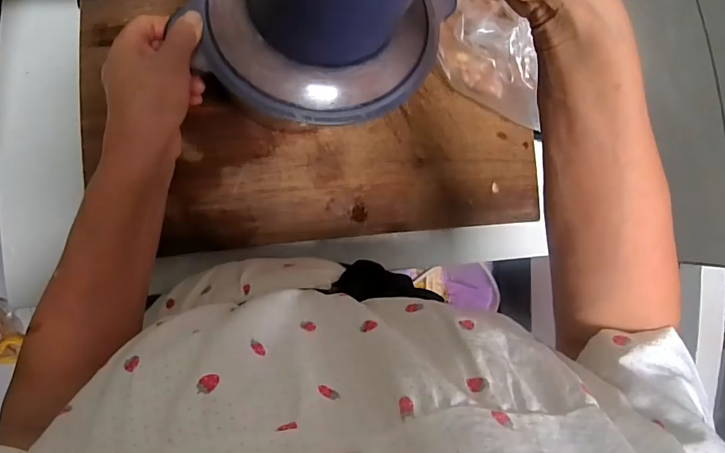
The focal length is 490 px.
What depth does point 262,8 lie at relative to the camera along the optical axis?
0.278 m

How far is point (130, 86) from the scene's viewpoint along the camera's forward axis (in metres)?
0.264

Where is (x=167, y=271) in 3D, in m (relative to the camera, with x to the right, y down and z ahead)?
(-0.222, 0.049, 0.526)

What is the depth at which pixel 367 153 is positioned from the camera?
1.488 ft

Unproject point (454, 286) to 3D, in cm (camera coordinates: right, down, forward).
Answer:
(25.4, 16.0, 132.5)

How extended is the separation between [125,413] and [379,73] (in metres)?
0.268

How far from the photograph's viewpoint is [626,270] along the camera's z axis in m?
0.222

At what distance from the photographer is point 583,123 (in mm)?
207

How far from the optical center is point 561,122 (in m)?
0.219

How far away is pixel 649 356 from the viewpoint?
0.700 feet

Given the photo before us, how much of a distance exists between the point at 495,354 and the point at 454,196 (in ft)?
0.888

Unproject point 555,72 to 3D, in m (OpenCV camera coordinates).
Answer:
(0.089, -0.071, 0.205)

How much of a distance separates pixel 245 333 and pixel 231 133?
235mm

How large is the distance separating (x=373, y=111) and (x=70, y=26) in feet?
0.987

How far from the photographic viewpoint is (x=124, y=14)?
1.275 ft

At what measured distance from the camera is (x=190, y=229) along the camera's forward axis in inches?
15.53

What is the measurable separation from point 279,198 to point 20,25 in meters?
0.325
